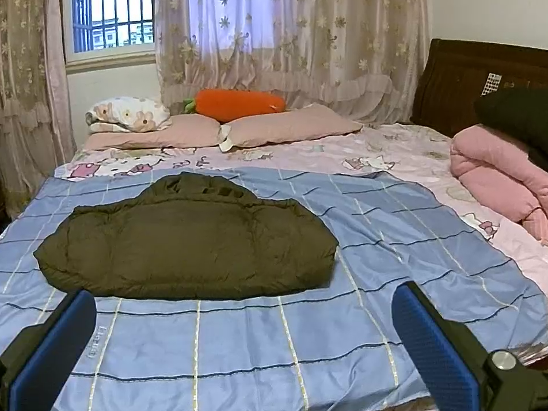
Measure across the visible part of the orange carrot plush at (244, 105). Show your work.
Actual size ~ 53.8 cm
Opposite edges: (187, 105), (285, 105)
Size in pixels = 285 - 187 = 98 px
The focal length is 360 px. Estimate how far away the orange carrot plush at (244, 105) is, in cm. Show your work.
Distance from the camera = focal length * actual size / size in pixels = 360 * 53.8 / 98 = 197.6 cm
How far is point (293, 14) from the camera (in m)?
1.831
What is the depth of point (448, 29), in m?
1.780
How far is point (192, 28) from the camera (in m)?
1.792
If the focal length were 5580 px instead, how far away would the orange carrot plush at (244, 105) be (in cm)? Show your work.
Distance from the camera = focal length * actual size / size in pixels = 5580 * 53.8 / 98 = 3063.3 cm
